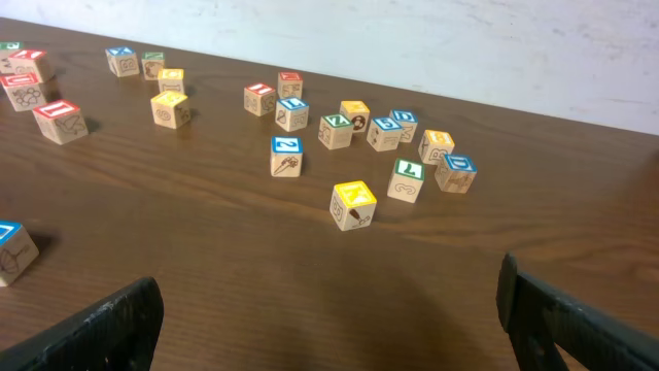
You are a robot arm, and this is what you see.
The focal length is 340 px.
end effector lateral offset to the yellow-sided cube at pixel (353, 202): 1 in right
gripper advance to level with the yellow-sided cube at pixel (353, 202): 7 in
